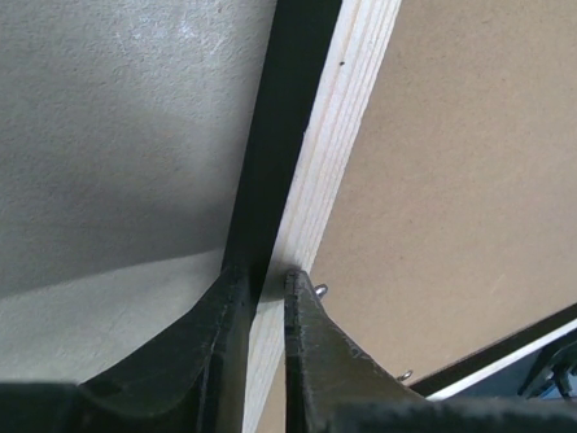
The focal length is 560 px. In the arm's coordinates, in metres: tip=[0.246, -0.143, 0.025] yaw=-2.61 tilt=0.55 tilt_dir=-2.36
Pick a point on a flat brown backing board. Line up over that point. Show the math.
Flat brown backing board: pixel (543, 104)
Going straight down, the gripper lands at: (244, 245)
Error right in the picture ~ 0.117 m
Error up in the picture ~ 0.011 m
Picture right, in the arm's axes = (cos(yaw), sin(yaw)) = (cos(-2.61), sin(-2.61)) = (-0.862, -0.507)
Picture up, in the arm's axes = (-sin(yaw), cos(yaw)) = (0.507, -0.862)
Move = error right * picture right + error up * picture up = 0.117 * (-0.862, -0.507) + 0.011 * (0.507, -0.862) = (-0.095, -0.069) m
Goal = tip + move = (0.246, -0.143) + (-0.095, -0.069) = (0.151, -0.212) m
Length of the move = sqrt((-0.095)**2 + (-0.069)**2) = 0.117 m
Already lined up (within 0.02 m)? 0.117 >= 0.02, so no
